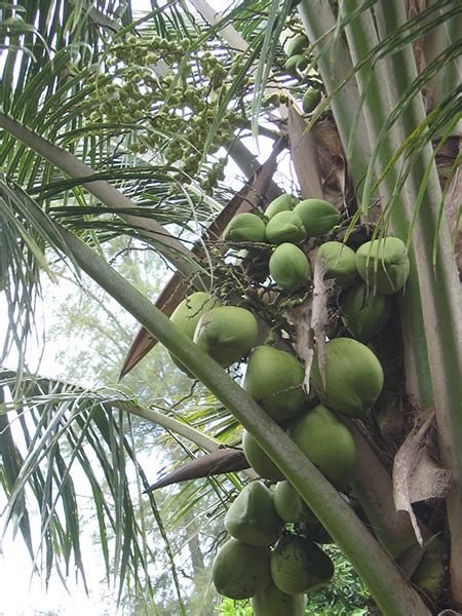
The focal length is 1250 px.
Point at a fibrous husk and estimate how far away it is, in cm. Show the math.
Location: (418, 474)
Opposite edges: (419, 543), (429, 413)
Apparent size = √((429 - 419)² + (543 - 413)²) = 130 px
Actual size ≈ 35.3 cm
Depth = focal length · actual size / apparent size = 1250 · 35.3 / 130 = 339.4 cm
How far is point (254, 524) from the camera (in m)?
3.710
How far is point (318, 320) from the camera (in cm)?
341.5
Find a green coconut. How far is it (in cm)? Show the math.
Location: (325, 444)
Opposite edges: (304, 413), (349, 480)
Apparent size = √((349 - 304)² + (480 - 413)²) = 81 px
Actual size ≈ 22.9 cm
Depth = focal length · actual size / apparent size = 1250 · 22.9 / 81 = 353.4 cm
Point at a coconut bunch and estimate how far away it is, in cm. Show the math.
Location: (279, 382)
Opposite edges: (270, 613), (313, 200)
Apparent size = √((313 - 270)² + (613 - 200)²) = 415 px
Actual size ≈ 121.3 cm
Depth = focal length · actual size / apparent size = 1250 · 121.3 / 415 = 365.4 cm
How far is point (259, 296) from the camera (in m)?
3.728
